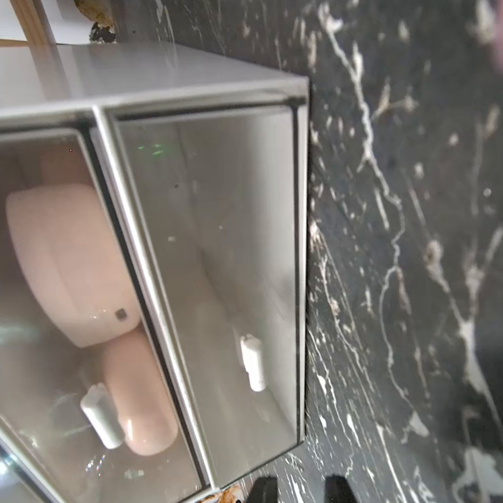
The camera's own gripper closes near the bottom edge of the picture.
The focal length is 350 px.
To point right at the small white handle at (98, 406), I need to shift 61 mm to the left and 15 mm up.
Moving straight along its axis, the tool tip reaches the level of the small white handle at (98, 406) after 15 mm.
